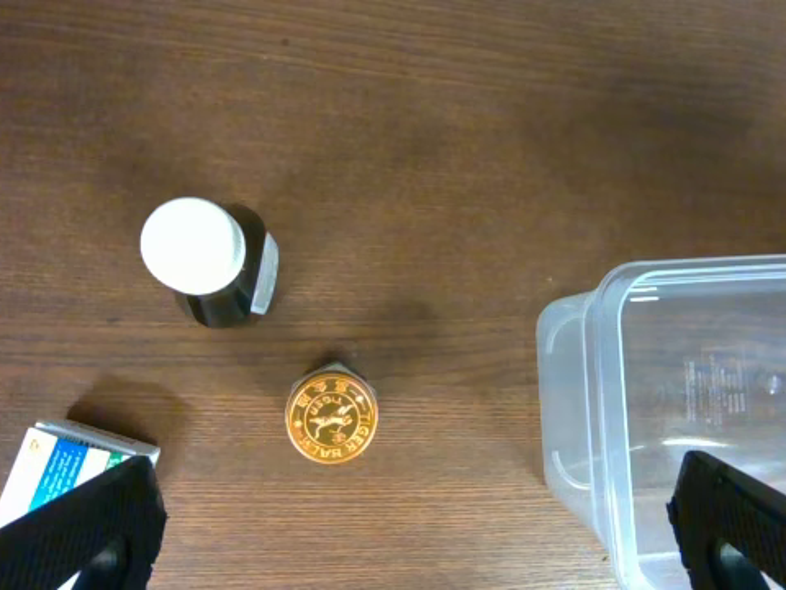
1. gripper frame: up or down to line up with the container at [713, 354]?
Down
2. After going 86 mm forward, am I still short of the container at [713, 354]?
Yes
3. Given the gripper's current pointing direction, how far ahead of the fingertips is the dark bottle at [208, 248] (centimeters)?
8.7 cm
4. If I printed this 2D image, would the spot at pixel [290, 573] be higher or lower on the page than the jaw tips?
Lower
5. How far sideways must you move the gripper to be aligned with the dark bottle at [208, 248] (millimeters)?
Left 67 mm
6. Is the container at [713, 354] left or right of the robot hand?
Right
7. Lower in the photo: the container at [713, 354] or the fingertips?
The fingertips
